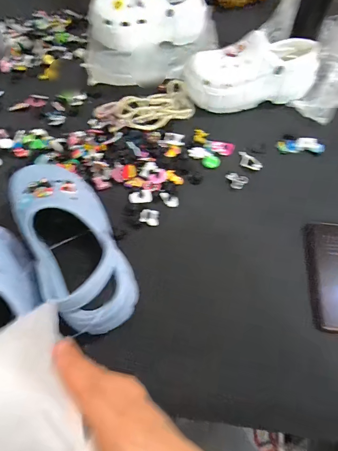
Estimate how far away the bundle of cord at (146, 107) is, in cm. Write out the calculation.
Edge pixels: (94, 117), (183, 85)
Physical size ≈ 18.8 cm
Size in pixels = √((183 − 94)² + (117 − 85)²) = 95 px
Focal length ≈ 300 px
Distance = focal length × physical size ÷ size in pixels = 300 × 18.8 ÷ 95 = 59.4 cm
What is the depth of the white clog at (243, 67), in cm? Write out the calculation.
Edge pixels: (184, 82), (319, 60)
Physical size ≈ 26.1 cm
Size in pixels = √((319 − 184)² + (82 − 60)²) = 137 px
Distance = focal length × physical size ÷ size in pixels = 300 × 26.1 ÷ 137 = 57.2 cm
